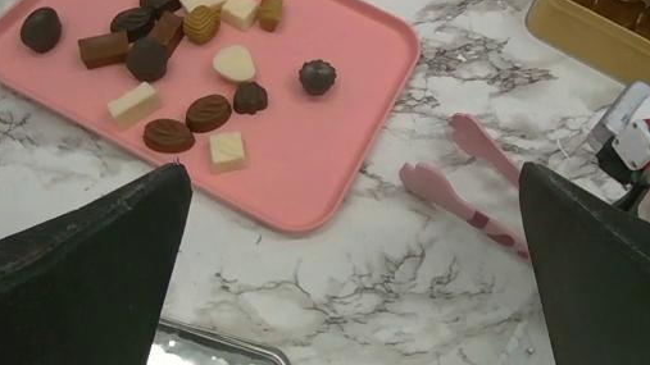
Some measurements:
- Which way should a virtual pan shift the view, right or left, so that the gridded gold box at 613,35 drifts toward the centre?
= right
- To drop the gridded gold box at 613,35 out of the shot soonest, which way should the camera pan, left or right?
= left
